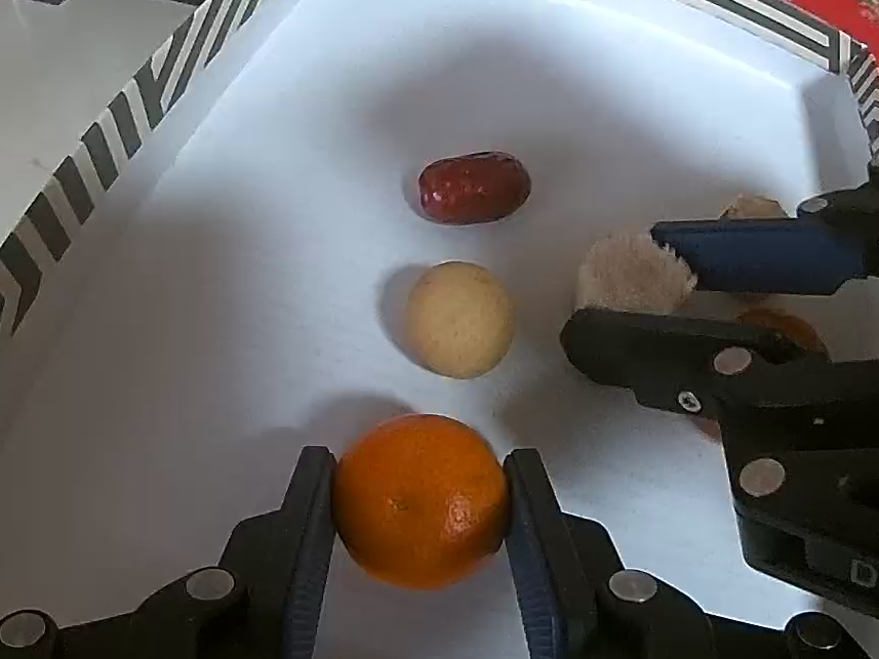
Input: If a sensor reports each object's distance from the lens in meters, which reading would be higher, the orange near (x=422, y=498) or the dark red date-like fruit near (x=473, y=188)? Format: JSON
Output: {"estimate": "the dark red date-like fruit"}
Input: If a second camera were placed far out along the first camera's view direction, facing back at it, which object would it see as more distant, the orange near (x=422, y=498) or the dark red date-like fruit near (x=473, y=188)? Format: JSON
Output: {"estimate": "the orange"}
